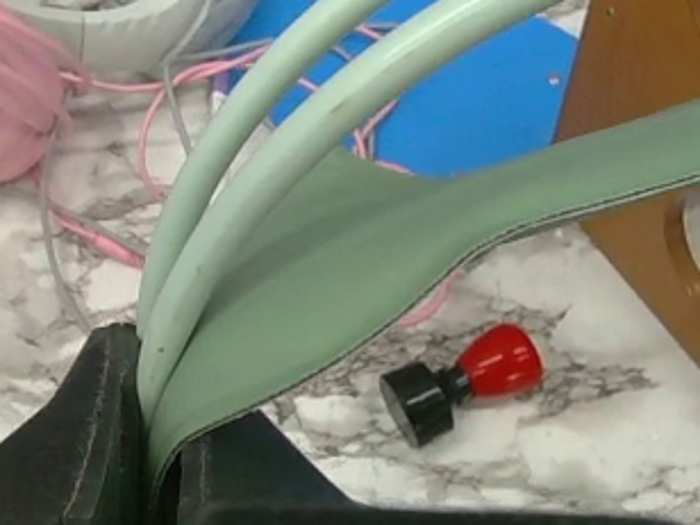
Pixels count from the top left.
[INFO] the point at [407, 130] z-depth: 21.2 inches.
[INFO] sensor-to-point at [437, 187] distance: 4.6 inches.
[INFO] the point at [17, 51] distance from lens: 17.0 inches.
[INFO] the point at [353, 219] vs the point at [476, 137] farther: The point at [476, 137].
